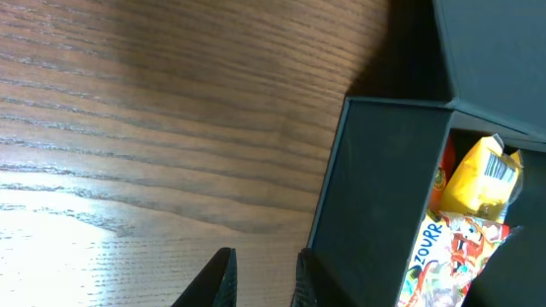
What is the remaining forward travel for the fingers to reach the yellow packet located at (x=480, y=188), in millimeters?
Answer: 130 mm
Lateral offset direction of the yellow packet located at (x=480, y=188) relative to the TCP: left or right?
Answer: right
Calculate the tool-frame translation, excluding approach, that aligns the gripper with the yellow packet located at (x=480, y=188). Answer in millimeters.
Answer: right by 161 mm / down by 57 mm
